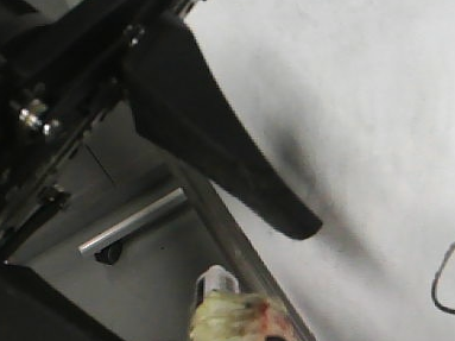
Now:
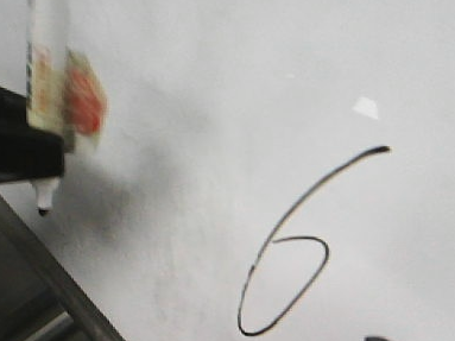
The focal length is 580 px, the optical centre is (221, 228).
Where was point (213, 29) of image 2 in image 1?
out of view
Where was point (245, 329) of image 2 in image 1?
[443, 303]
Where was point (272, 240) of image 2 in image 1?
out of view
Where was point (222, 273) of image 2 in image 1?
[419, 224]
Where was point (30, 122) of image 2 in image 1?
moved
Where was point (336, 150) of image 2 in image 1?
out of view
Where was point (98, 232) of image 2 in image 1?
hidden
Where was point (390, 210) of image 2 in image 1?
out of view
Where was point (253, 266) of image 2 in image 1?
out of view
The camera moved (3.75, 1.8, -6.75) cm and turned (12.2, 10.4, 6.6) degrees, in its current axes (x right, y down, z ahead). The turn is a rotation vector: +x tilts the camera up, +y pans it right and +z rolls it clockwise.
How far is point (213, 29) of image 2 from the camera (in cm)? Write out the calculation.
Same point in image 1: out of view, so can't triangulate
Depth: about 30.7 cm
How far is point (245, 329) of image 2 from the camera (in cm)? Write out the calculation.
Same point in image 1: (443, 303)
Lens distortion: small
Without the rotation = (443, 303) rotated by (-12.2, -10.4, -6.6) degrees = (350, 406)
Parallax in x = 350 - 245 = 105 px
Pixels from centre = 350 - 221 = 129 px
Depth = (focal length * move right - pixels from centre * move ahead) / parallax = (580 * 3.75 - 129 * (-6.75)) / 105 = (2175 - (-870.75)) / 105 = 3045.75 / 105 = 29.0 cm
